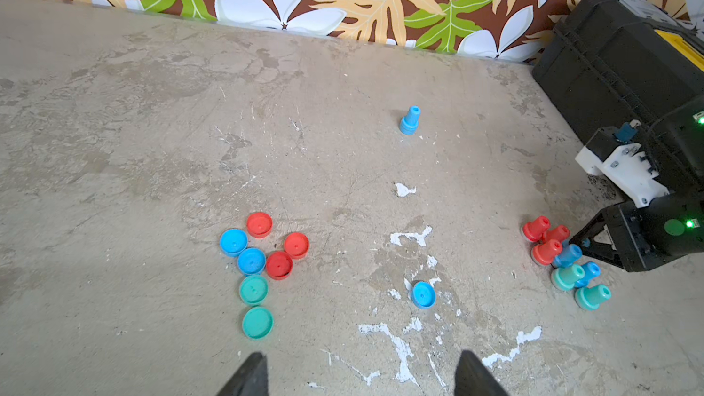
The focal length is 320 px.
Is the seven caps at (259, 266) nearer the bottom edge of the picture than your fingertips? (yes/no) no
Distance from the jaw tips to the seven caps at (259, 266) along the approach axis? 186 millimeters
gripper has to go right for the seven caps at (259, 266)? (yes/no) no
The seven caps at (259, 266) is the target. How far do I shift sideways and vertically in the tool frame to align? 104 millimeters left and 116 millimeters down
